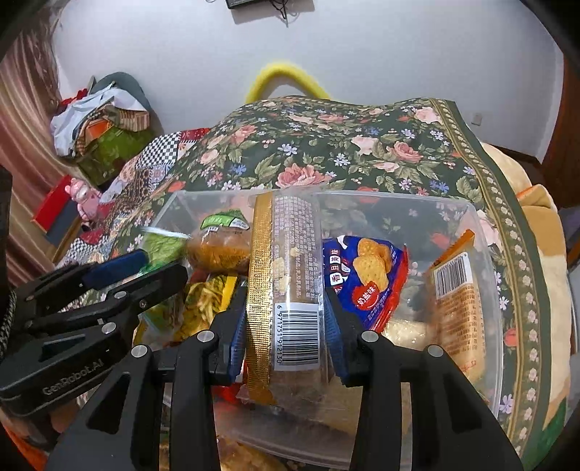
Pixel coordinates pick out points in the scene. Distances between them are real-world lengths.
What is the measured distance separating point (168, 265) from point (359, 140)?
300 mm

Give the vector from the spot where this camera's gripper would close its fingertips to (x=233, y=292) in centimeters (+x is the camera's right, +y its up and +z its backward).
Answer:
(-3.7, -0.1, -2.5)

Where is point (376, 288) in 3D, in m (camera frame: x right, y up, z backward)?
(0.054, -0.028, -0.120)

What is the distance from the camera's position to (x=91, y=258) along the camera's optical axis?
480mm

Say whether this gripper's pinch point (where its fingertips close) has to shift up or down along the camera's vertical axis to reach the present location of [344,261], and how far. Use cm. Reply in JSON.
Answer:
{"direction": "up", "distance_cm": 2.4}

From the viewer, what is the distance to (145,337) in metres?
0.128

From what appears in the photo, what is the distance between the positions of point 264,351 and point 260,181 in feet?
0.681

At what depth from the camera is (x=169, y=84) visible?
40.19 inches

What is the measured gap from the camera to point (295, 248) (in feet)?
0.361

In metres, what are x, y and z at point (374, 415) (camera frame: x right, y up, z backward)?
(0.024, -0.045, -0.042)

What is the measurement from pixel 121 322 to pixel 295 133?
34.4 centimetres

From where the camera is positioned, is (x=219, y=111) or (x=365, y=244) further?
(x=219, y=111)

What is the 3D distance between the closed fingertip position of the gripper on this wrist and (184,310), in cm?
7.0

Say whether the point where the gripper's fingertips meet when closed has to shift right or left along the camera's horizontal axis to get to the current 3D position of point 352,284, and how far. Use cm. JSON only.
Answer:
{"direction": "right", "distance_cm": 3.8}

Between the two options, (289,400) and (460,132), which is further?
(460,132)

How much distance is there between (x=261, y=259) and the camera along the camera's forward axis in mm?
111

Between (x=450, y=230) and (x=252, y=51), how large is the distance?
1.275 metres

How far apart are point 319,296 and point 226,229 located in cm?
8.1

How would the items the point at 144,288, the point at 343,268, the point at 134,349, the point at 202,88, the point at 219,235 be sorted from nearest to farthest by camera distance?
1. the point at 134,349
2. the point at 144,288
3. the point at 343,268
4. the point at 219,235
5. the point at 202,88

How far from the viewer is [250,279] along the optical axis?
108mm

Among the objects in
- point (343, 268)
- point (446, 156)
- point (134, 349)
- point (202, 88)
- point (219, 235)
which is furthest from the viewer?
point (202, 88)

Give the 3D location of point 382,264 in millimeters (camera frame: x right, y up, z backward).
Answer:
(61, -14, -127)

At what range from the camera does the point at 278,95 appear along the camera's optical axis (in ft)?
3.568

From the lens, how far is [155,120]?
1226 millimetres

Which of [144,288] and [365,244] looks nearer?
[144,288]

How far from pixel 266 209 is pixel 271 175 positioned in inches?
5.79

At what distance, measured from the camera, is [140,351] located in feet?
0.199
